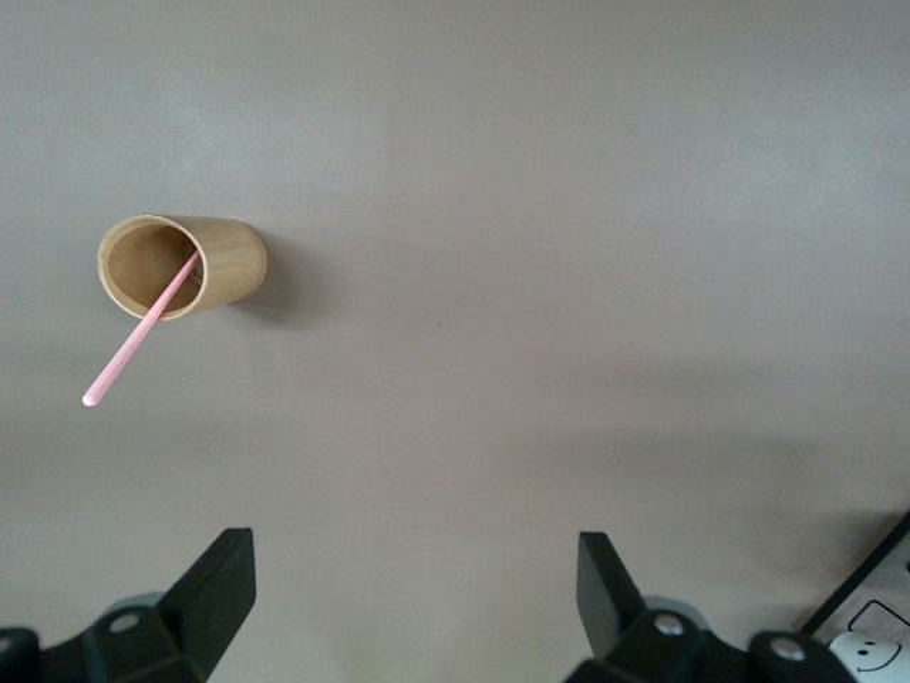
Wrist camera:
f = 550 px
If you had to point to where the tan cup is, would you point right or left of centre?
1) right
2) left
2) left
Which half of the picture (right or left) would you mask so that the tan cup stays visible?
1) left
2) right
2) right
